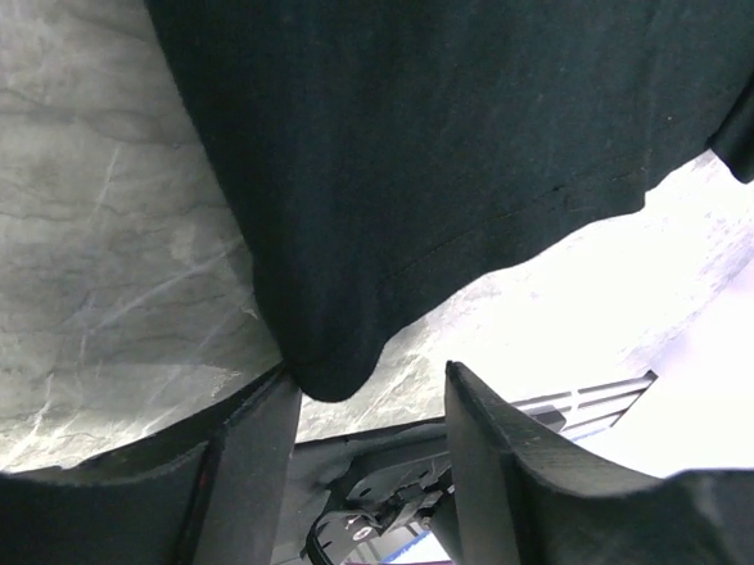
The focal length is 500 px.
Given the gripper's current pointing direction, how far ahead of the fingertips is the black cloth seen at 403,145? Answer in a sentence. The forward offset of the black cloth seen at 403,145 from the gripper's fingertips along the gripper's pointing direction is 2.0 centimeters.
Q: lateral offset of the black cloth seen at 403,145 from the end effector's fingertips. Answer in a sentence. The lateral shift required before the jaws line up with the black cloth seen at 403,145 is 0.9 centimeters right.
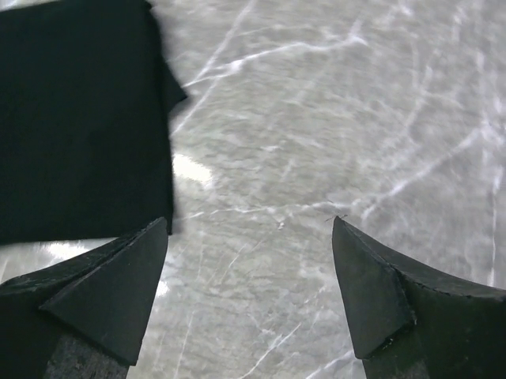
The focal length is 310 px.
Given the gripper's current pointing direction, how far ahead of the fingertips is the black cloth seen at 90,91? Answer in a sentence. The forward offset of the black cloth seen at 90,91 from the gripper's fingertips along the gripper's pointing direction is 20.5 centimeters.
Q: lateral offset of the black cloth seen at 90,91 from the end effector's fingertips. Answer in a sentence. The lateral shift required before the jaws line up with the black cloth seen at 90,91 is 17.5 centimeters left.
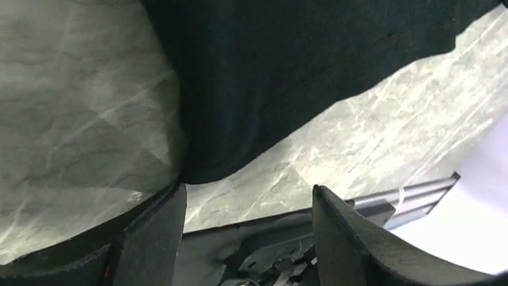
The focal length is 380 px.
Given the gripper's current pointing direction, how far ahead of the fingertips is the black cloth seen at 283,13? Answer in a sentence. The forward offset of the black cloth seen at 283,13 from the gripper's fingertips along the gripper's pointing direction is 2.4 centimeters.
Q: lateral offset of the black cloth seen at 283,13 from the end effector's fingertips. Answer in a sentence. The lateral shift required before the jaws line up with the black cloth seen at 283,13 is 1.2 centimeters right.
